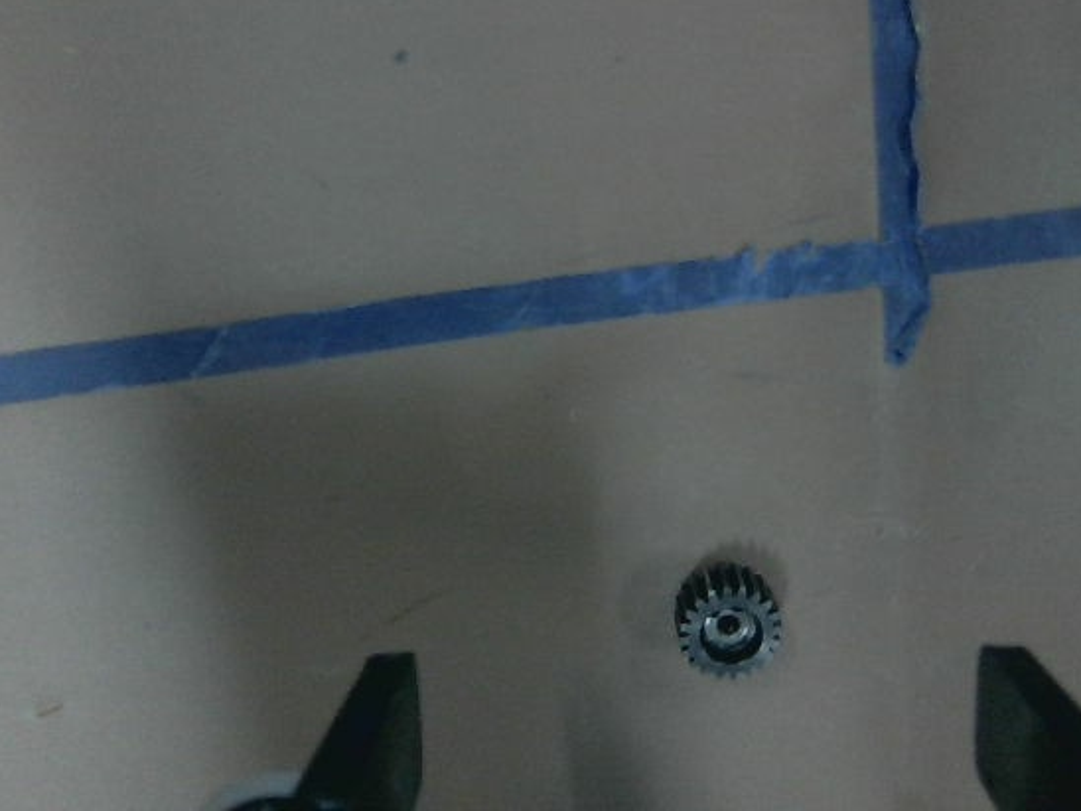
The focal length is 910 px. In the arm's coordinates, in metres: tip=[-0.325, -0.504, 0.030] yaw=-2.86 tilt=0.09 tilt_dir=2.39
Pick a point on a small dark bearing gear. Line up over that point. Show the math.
Small dark bearing gear: at (726, 608)
Going straight down, the gripper lands at: (673, 582)
Error right in the image ≈ 0.011 m
Error up in the image ≈ -0.003 m
Image right, in the arm's axes = (cos(yaw), sin(yaw)) = (cos(-2.86), sin(-2.86)) = (-0.961, -0.278)
Image up, in the arm's axes = (-sin(yaw), cos(yaw)) = (0.278, -0.961)
Move = error right × image right + error up × image up = 0.011 × (-0.961, -0.278) + (-0.003) × (0.278, -0.961) = (-0.011, 0.000) m
Target = tip + move = (-0.325, -0.504) + (-0.011, 0.000) = (-0.336, -0.504) m
Distance to move = √((-0.011)² + 0.000²) = 0.011 m
Lined up already (within 0.02 m)? 0.011 < 0.02, so yes
